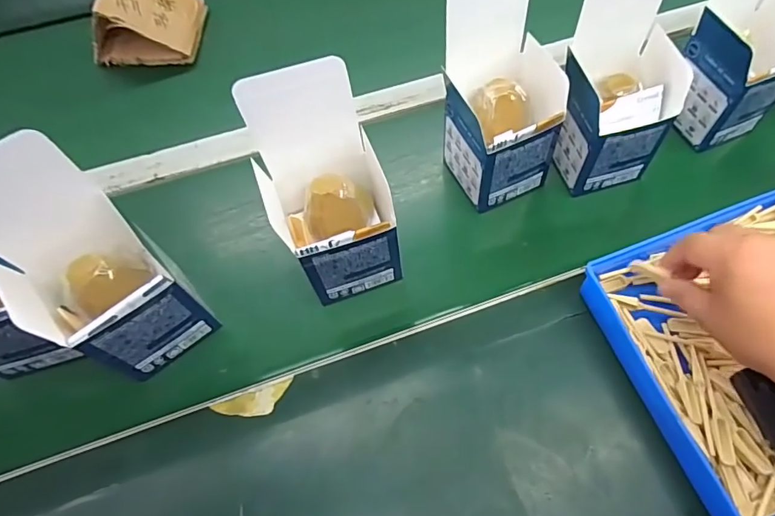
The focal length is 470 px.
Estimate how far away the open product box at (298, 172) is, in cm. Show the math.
Edge pixels: (286, 67), (356, 294)
Real size ≈ 19.4 cm
Size in pixels = √((356 - 286)² + (294 - 67)²) = 238 px
Distance from the camera = focal length × real size / size in pixels = 470 × 19.4 / 238 = 38.3 cm
